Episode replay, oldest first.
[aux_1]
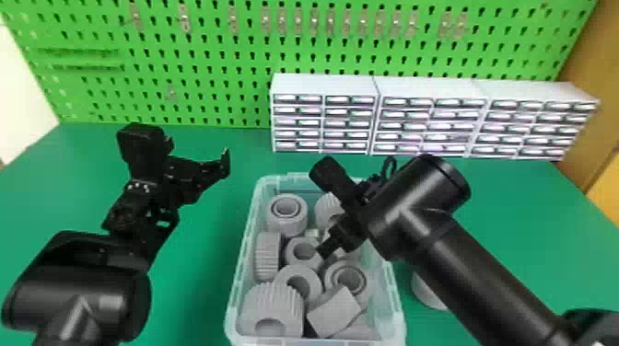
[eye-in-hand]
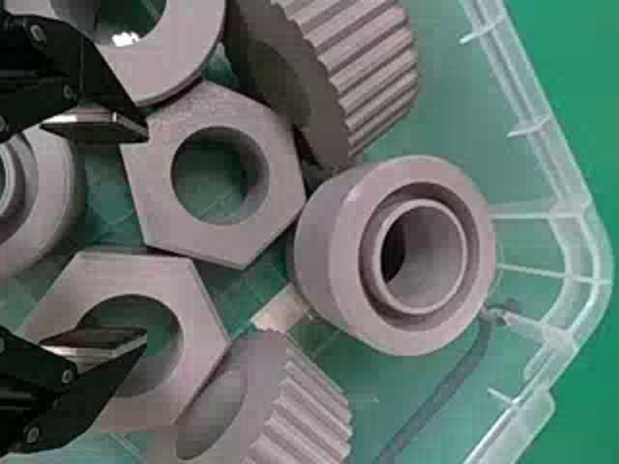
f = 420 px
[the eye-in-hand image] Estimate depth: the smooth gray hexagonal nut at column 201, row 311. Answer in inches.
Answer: 8
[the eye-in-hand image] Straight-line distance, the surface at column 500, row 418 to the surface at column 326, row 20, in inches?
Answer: 8
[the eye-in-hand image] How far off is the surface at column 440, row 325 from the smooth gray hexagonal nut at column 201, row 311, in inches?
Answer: 5
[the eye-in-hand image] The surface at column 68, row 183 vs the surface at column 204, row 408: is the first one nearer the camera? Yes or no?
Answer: Yes.
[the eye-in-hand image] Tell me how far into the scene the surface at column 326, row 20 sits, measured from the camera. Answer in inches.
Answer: 7
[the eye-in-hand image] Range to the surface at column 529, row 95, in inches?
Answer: 7
